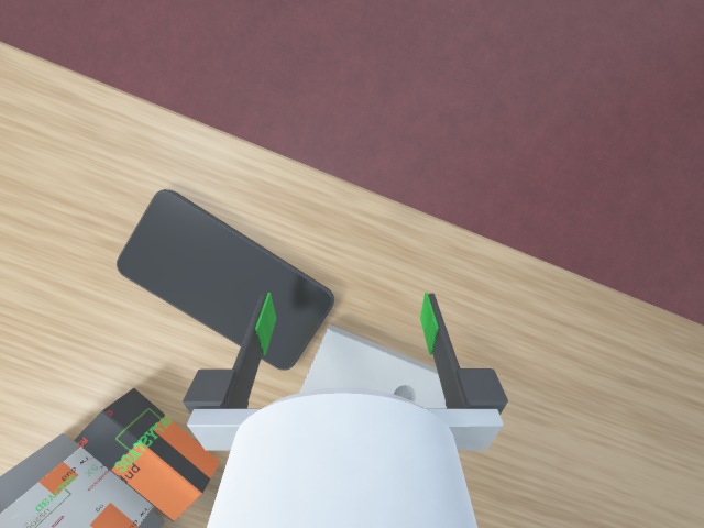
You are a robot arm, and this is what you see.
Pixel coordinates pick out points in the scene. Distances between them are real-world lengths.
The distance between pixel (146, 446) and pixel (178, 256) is 13 centimeters.
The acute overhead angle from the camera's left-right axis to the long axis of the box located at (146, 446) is 45 deg.
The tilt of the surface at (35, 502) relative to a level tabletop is 73 deg.
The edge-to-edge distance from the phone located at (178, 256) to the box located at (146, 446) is 7 centimeters.
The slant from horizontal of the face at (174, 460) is 90 deg.
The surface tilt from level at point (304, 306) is 0 deg.
